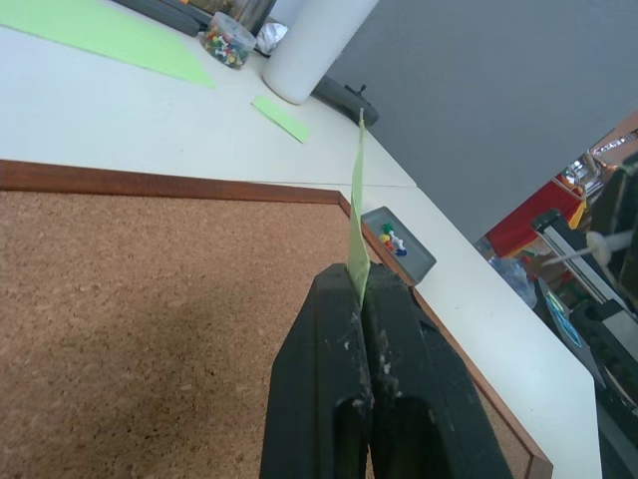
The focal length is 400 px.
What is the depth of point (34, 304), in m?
0.142
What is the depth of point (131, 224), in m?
0.196
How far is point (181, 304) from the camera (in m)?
0.182
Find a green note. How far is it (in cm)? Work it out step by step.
Location: (262, 104)
Opposite edges: (255, 97), (307, 137)
Apparent span = √((307 - 255)² + (137 - 97)²) = 66 px
True span ≈ 8.1 cm
Depth = focal length × true span / apparent span = 400 × 8.1 / 66 = 49.1 cm
